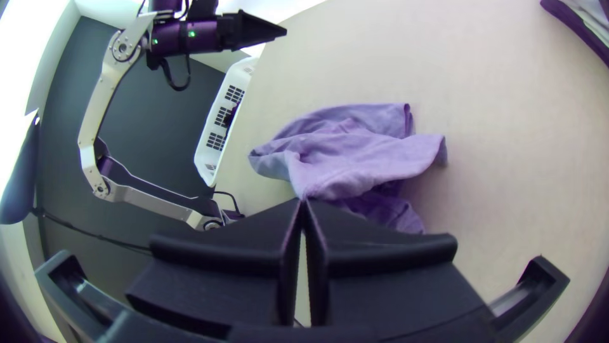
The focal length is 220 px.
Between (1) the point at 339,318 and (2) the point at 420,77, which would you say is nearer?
(1) the point at 339,318

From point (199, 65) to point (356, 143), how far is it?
5.202ft

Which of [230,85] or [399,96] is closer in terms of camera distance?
[399,96]

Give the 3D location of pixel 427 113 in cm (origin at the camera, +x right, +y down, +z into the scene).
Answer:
(16.8, -4.4, 26.3)

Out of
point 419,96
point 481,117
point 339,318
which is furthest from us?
point 419,96

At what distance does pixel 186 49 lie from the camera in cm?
26.3

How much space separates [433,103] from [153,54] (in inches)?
16.10

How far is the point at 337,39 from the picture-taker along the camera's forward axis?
0.450 metres

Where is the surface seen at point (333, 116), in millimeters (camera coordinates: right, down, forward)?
(48, -48, 361)

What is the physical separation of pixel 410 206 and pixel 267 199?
0.326 m

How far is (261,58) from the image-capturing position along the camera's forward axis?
2.447 feet

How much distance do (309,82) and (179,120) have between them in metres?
1.297

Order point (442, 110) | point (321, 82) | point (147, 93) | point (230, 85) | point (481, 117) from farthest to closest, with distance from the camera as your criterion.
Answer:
1. point (147, 93)
2. point (230, 85)
3. point (321, 82)
4. point (442, 110)
5. point (481, 117)

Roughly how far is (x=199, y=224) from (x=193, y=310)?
0.466m

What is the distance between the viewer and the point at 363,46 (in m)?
0.383

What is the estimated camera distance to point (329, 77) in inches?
17.08

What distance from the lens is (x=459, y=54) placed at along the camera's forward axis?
236 mm

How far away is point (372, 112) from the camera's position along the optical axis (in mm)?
317

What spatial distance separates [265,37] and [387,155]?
0.227 m

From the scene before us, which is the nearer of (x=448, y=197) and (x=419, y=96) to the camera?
(x=448, y=197)

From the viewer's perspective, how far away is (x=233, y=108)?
3.629ft

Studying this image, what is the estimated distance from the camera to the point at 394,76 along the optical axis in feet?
1.041

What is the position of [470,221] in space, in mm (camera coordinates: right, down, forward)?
(189, 87, 185)
